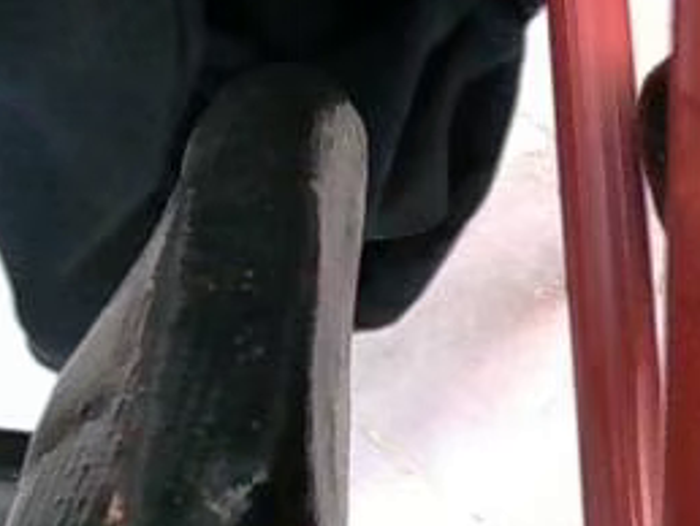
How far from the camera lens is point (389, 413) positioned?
78.2 centimetres

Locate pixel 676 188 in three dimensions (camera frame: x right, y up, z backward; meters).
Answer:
(0.018, 0.004, -0.059)

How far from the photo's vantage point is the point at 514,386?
0.790 meters

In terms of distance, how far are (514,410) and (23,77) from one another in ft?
2.147

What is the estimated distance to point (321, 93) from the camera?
8.7cm

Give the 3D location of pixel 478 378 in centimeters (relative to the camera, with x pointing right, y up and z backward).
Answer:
(9.4, -8.1, -79.0)

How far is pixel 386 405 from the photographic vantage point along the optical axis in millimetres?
783

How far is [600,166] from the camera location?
3.63 inches

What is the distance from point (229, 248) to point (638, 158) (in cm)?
4.0

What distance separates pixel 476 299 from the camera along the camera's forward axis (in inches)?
31.61

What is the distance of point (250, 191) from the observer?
0.070 meters

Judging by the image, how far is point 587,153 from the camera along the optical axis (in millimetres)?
94

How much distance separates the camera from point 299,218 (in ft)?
0.223

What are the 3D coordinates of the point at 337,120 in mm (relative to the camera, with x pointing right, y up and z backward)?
(-1, 11, -84)
